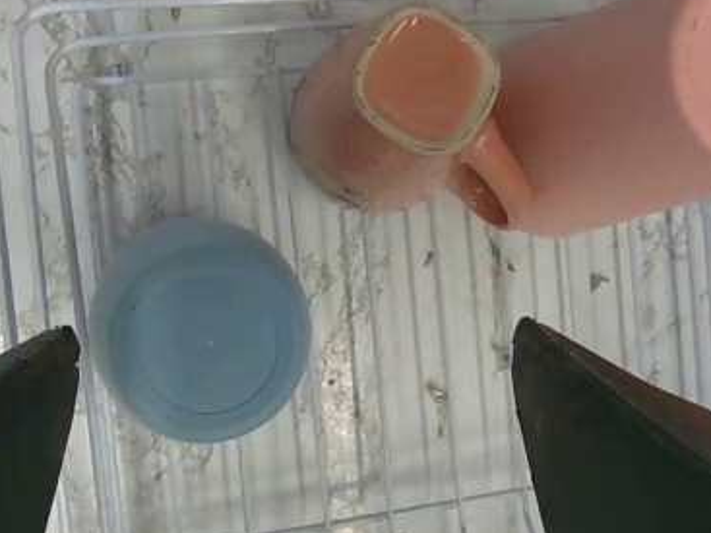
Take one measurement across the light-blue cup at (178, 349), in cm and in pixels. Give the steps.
Physical size ≈ 5.7 cm
Opposite edges: (124, 404), (277, 251)
Size in the image = √((277 − 124)² + (404 − 251)²) = 216 px
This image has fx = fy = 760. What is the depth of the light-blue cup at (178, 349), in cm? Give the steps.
Depth = focal length × physical size / size in the image = 760 × 5.7 / 216 = 20.1 cm
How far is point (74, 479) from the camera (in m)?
0.31
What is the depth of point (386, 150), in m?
0.23
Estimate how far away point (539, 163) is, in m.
0.26
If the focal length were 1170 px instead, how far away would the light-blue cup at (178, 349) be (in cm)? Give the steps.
Depth = focal length × physical size / size in the image = 1170 × 5.7 / 216 = 30.9 cm
